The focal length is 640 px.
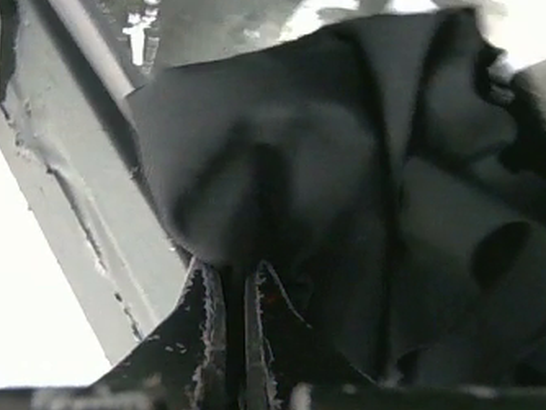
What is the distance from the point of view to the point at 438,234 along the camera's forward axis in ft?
0.374

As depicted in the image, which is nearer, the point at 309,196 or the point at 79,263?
the point at 309,196

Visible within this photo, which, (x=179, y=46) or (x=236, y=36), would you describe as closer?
(x=236, y=36)

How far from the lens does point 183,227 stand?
0.128 metres

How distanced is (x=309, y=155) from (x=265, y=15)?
0.162 ft

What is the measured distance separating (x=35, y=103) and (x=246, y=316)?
228mm

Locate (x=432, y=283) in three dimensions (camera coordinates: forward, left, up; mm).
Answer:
(116, -28, -14)

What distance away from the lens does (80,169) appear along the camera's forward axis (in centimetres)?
27.4

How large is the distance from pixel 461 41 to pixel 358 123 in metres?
0.023

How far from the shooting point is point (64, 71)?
0.847ft

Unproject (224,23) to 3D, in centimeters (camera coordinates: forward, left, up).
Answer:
(16.8, 1.3, 4.8)

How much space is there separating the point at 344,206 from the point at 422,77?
0.092 feet

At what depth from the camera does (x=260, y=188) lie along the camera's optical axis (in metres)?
0.124

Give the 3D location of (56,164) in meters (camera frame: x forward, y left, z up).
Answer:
(0.294, 0.101, 0.019)

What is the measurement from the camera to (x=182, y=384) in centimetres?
7.7

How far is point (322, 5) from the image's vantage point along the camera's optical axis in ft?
0.455

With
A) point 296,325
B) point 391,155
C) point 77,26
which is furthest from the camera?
point 77,26

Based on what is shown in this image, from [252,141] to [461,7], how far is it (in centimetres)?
4.5

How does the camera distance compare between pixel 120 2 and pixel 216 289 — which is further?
pixel 120 2

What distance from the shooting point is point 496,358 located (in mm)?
110

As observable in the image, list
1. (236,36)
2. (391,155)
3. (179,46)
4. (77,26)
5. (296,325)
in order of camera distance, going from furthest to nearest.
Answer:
(77,26)
(179,46)
(236,36)
(391,155)
(296,325)

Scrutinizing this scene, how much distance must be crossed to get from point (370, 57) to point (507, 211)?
0.130 ft

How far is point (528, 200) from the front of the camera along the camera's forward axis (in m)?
0.108
